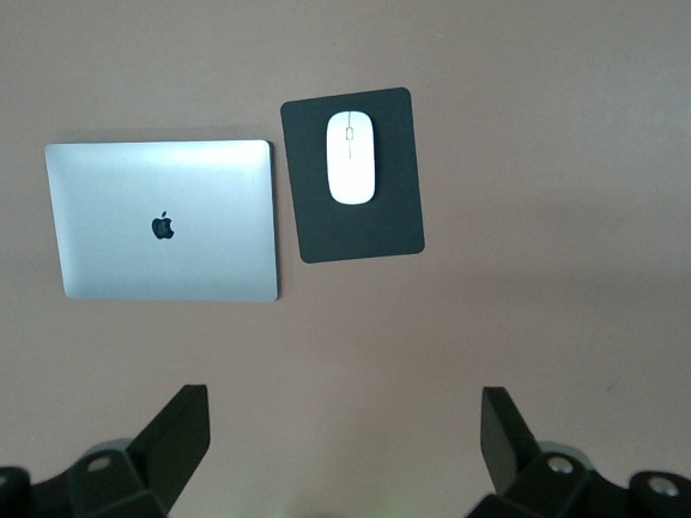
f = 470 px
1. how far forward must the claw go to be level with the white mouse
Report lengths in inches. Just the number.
16.5
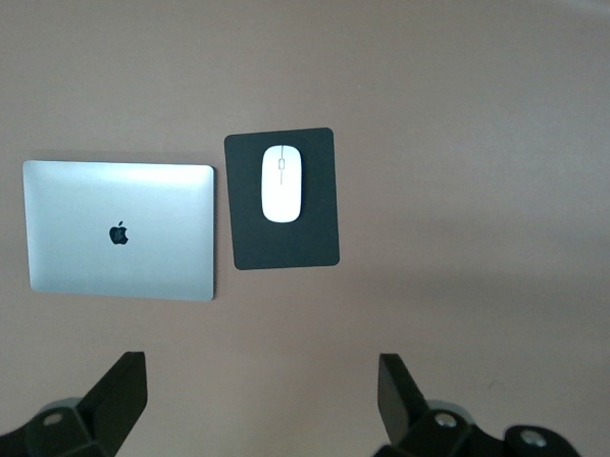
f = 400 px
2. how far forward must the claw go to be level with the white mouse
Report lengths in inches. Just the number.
16.9
